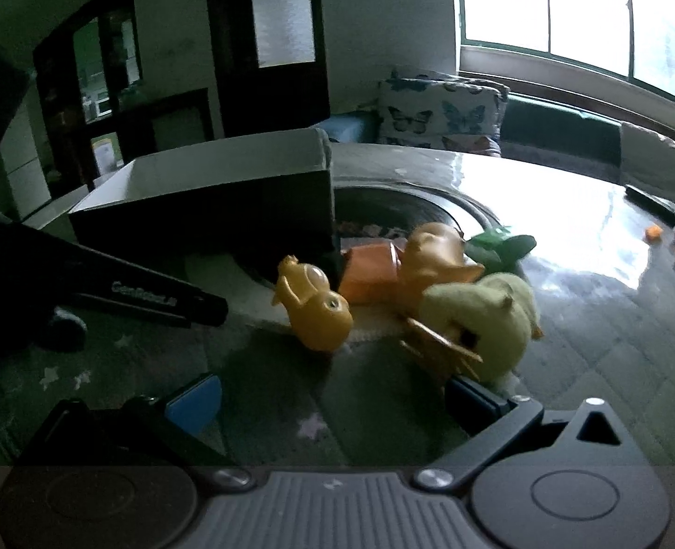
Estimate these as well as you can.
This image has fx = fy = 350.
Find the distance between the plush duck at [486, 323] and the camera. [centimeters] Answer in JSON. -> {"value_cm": 15.9}
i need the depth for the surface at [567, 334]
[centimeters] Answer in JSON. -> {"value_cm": 20.8}
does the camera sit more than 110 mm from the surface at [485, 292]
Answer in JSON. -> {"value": true}
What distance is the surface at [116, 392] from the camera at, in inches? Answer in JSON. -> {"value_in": 7.5}
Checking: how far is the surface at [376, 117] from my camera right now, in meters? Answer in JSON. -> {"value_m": 1.652}
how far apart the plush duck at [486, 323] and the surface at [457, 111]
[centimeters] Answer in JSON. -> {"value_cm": 157.5}
